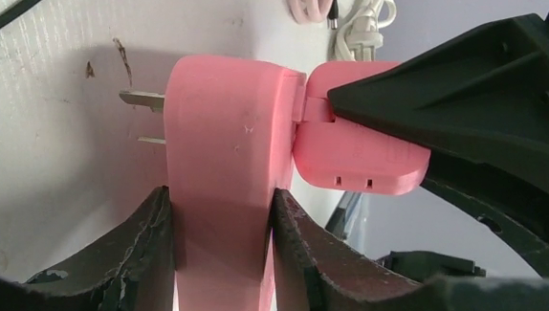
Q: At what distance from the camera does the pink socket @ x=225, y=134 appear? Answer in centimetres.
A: approximately 11.1 centimetres
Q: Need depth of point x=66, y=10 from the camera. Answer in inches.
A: approximately 4.5 inches
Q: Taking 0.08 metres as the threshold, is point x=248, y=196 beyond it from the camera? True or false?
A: true
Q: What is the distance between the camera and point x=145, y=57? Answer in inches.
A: approximately 5.5 inches
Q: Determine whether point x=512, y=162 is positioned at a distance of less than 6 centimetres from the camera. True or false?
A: false
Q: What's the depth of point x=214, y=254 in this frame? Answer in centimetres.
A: approximately 12.6 centimetres
